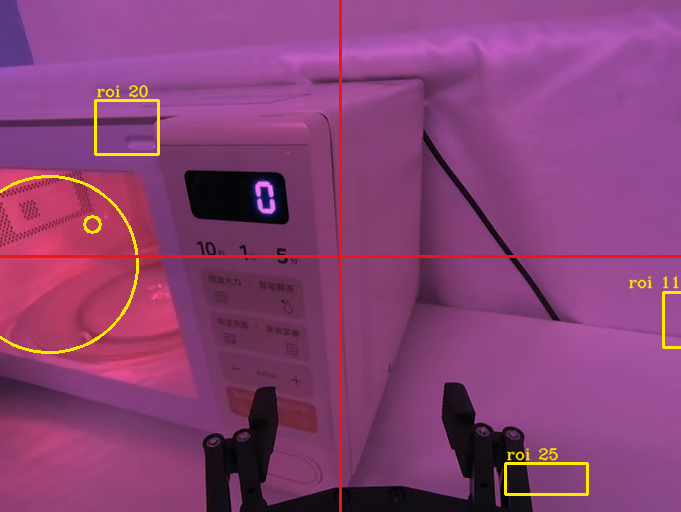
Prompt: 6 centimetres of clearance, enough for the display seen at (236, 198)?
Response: Yes.

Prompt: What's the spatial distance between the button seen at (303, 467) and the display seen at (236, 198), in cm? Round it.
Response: Straight line: 17 centimetres.

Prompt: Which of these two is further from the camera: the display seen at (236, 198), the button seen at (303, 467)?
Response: The button is more distant.

